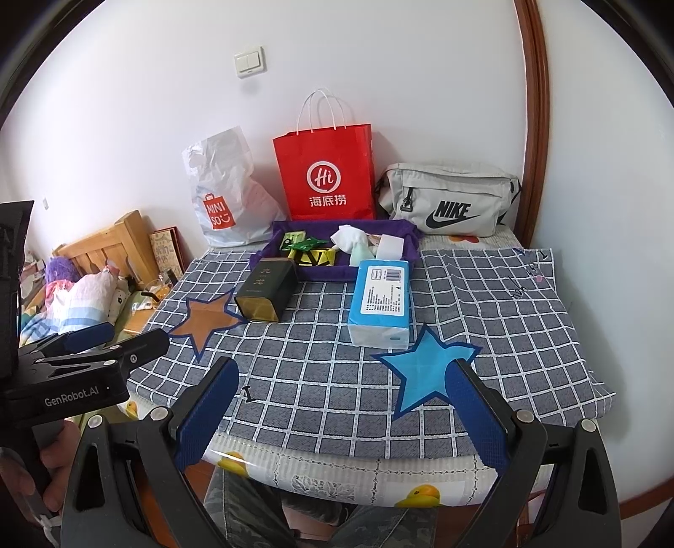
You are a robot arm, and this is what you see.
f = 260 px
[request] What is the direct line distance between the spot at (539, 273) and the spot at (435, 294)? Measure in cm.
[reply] 27.9
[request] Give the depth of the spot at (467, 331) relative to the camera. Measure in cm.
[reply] 37.8
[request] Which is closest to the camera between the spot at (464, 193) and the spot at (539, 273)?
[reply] spot at (539, 273)
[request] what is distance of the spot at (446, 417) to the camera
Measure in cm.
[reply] 28.8
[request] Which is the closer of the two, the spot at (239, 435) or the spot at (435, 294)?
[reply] spot at (239, 435)
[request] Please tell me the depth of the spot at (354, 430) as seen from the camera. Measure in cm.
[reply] 29.7
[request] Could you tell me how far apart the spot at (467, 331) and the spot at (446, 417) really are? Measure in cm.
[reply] 14.9
